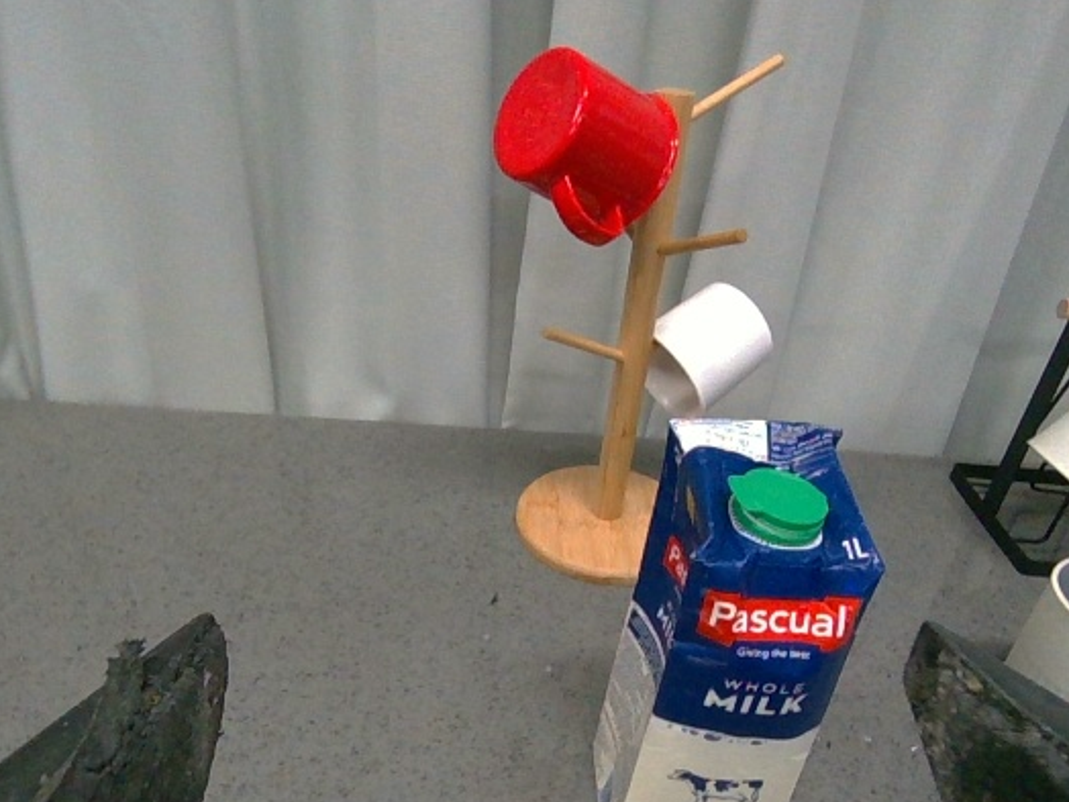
1. A scan reads the image's pixels row by row starting from the bottom. Which does it reach first, the red mug or the milk?
A. the milk
B. the red mug
A.
2. Bucketing x into two bins where bin 0 is the left half, which does the milk fall in, column 1 or column 0?
A. column 1
B. column 0
A.
